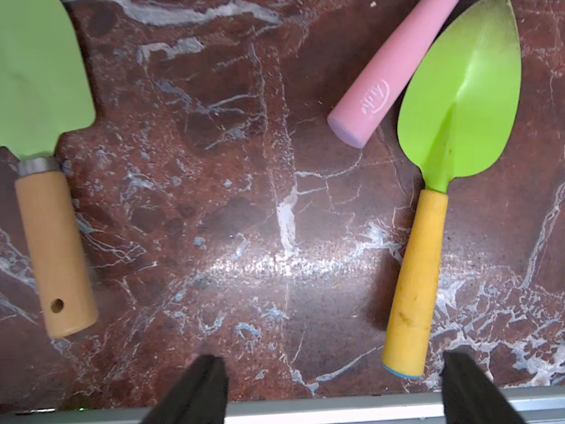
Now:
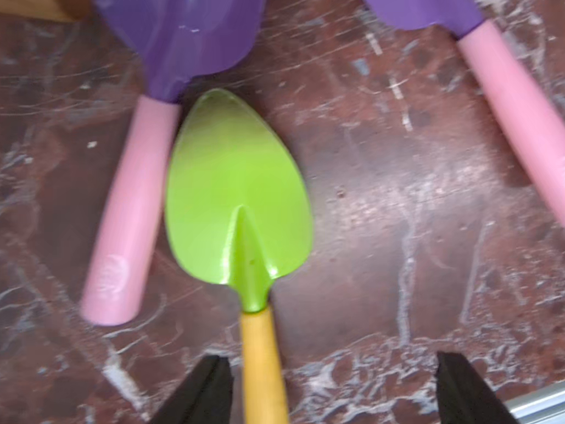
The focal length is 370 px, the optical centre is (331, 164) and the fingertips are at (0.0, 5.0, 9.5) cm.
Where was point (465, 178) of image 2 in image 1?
out of view
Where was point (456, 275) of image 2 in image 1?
out of view
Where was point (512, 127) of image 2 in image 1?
out of view
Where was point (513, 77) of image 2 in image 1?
out of view
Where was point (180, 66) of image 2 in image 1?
out of view
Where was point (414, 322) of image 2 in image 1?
[540, 269]
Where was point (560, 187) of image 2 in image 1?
out of view
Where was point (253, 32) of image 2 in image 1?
out of view
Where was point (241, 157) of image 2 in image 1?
[483, 58]
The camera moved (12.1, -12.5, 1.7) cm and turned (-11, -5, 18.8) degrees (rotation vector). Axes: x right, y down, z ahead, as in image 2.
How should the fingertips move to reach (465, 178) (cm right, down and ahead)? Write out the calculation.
Match in image 1: out of view, so can't triangulate
Depth ~ 20.4 cm
Right of the camera = (x - centre x) * depth / focal length = (465 - 331) * 20.4 / 370 = 7.4 cm
Down from the camera = (y - centre y) * depth / focal length = (178 - 164) * 20.4 / 370 = 0.8 cm
Offset = (right, down, depth) - fingertips = (7.4, 0.8, 20.4) - (0.0, 5.0, 9.5) = (7.4, -4.2, 10.9) cm
Would closing now pinch that exact spot? no
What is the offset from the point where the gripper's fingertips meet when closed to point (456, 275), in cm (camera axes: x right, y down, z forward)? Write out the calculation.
Match in image 1: out of view, so can't triangulate
Depth ~ 22.1 cm
Right of the camera ~ 7.5 cm
Down from the camera ~ 6.2 cm
Offset = (right, down, depth) - fingertips = (7.5, 6.2, 22.1) - (0.0, 5.0, 9.5) = (7.5, 1.2, 12.6) cm
Would closing now pinch that exact spot? no
